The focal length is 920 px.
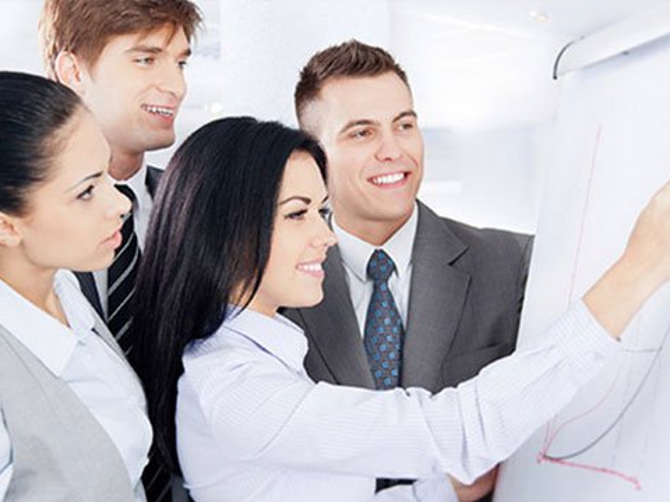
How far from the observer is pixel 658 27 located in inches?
50.1

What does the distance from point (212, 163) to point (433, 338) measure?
23.6 inches

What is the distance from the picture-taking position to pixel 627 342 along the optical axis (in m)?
1.26

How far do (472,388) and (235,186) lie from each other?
45 centimetres

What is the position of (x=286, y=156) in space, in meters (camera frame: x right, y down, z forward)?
(-0.07, -0.14, 1.37)

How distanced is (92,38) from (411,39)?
2.11 meters

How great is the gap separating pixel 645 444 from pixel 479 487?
1.66ft

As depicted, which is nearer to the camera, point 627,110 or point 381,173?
point 627,110

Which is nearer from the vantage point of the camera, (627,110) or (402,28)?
(627,110)

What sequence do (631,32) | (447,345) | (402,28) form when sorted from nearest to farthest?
(631,32)
(447,345)
(402,28)

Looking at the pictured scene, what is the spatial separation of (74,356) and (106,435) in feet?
0.42

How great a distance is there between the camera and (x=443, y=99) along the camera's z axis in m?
3.96

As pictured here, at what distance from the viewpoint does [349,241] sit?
185 cm

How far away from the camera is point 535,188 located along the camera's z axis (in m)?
4.04

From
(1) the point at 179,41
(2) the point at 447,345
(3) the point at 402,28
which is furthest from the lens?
(3) the point at 402,28

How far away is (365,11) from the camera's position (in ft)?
9.65

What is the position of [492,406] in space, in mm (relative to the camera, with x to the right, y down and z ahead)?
(196, 194, 1140)

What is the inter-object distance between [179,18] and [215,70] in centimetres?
160

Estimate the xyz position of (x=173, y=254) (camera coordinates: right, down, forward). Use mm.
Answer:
(-238, 5, 1358)

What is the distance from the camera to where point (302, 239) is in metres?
1.36

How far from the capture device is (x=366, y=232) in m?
1.88

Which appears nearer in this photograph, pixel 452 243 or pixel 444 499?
pixel 444 499

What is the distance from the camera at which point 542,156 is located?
4001 millimetres
